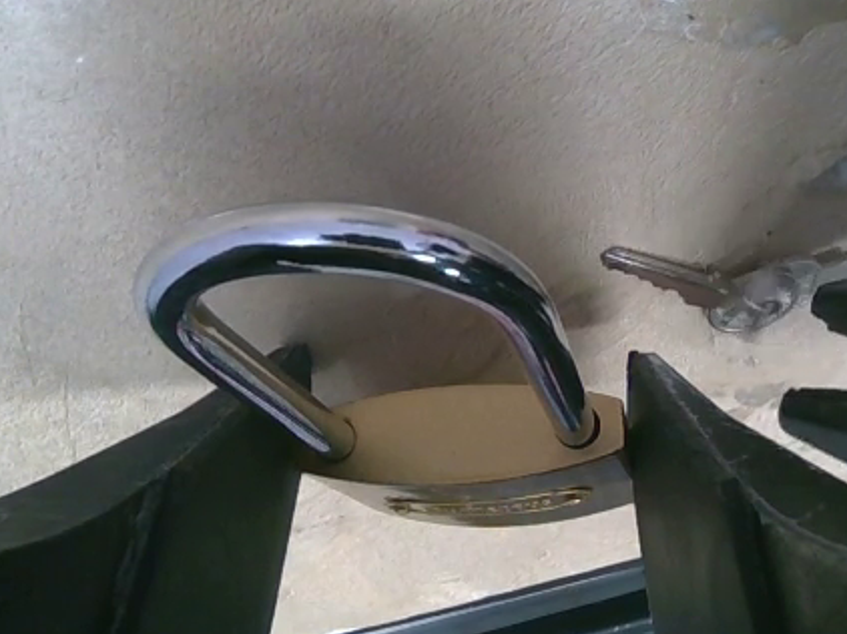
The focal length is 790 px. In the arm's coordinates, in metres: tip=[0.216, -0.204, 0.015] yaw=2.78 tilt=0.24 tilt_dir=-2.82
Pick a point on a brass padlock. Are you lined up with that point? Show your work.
Brass padlock: pixel (466, 452)
Going straight down, the gripper lands at: (465, 366)
Error right in the picture: about -0.003 m
Error up in the picture: about 0.006 m (as if seen from straight overhead; perspective puts the point's pixel below the landing spot)
Picture right, in the arm's axes = (cos(yaw), sin(yaw)) = (cos(2.78), sin(2.78)) = (-0.935, 0.354)
Picture up, in the arm's axes = (-sin(yaw), cos(yaw)) = (-0.354, -0.935)
Move = error right * picture right + error up * picture up = -0.003 * (-0.935, 0.354) + 0.006 * (-0.354, -0.935) = (0.001, -0.007) m
New position = tip + move = (0.216, -0.204) + (0.001, -0.007) = (0.217, -0.211) m
Distance to move = sqrt(0.001^2 + (-0.007)^2) = 0.007 m
Lined up (within 0.02 m)? 0.007 < 0.02, so yes
